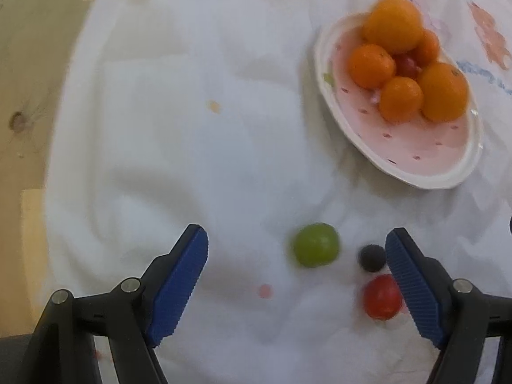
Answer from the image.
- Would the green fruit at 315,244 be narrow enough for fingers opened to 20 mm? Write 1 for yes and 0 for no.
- 0
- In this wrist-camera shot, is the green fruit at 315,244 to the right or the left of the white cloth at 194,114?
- Right.
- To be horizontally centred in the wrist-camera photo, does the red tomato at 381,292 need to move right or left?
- Left.
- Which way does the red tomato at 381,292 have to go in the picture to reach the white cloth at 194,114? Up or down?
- Up.
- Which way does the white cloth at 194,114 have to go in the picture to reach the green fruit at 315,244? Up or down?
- Down.
